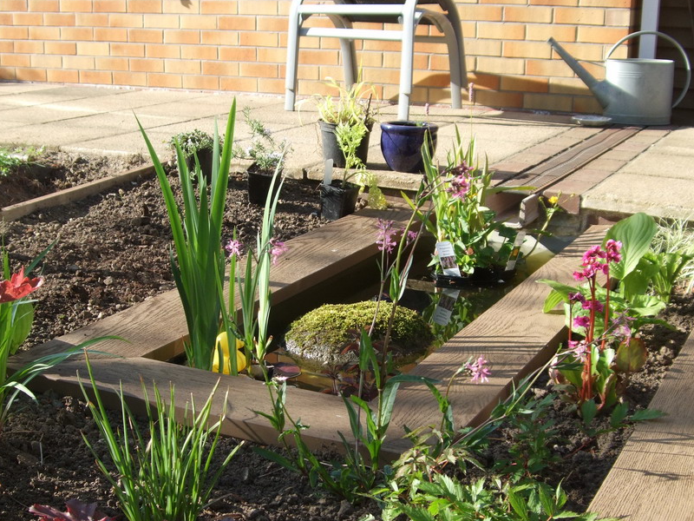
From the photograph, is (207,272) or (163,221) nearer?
(207,272)

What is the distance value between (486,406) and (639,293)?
0.56 m

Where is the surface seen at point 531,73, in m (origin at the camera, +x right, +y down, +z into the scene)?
(1.07, -1.09, 5.70)

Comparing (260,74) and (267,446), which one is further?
(260,74)

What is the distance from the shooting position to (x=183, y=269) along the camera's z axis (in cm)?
207

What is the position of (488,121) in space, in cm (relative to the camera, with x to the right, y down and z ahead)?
(78, -76, 533)

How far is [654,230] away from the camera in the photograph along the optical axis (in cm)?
220

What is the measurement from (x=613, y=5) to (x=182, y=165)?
3.98 meters

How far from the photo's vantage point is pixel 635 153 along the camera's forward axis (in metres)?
4.33

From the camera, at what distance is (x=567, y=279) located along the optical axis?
270cm

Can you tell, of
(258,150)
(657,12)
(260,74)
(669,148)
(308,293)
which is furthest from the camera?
(260,74)

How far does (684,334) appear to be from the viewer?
2450 millimetres

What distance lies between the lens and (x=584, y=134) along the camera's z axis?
491 centimetres

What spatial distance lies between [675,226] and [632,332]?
1.09 m

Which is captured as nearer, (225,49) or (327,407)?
(327,407)

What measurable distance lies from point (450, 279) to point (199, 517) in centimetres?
167

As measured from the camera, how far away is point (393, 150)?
3.73 metres

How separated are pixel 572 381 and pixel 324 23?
14.7ft

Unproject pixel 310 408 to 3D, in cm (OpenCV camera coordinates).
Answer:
(-7, 30, 191)

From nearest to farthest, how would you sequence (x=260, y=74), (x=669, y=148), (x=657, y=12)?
1. (x=669, y=148)
2. (x=657, y=12)
3. (x=260, y=74)

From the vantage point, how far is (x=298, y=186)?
3829mm

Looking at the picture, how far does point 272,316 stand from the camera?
9.37 ft

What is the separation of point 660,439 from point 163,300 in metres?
1.36
